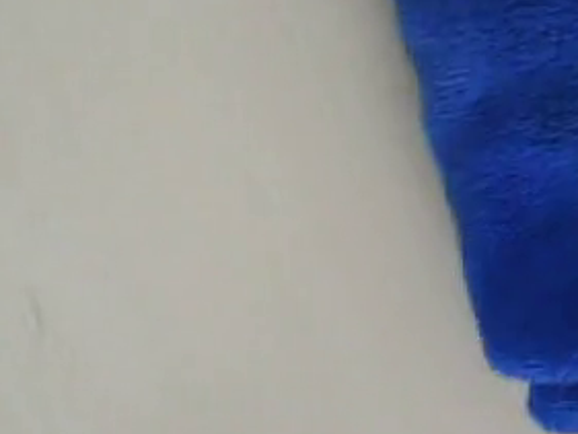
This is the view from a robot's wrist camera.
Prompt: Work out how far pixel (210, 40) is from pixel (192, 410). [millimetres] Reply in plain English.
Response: The distance is about 84 mm.

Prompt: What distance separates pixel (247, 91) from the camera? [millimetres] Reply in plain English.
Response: 211 mm from the camera.

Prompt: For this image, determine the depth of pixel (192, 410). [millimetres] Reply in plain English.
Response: About 233 mm from the camera.

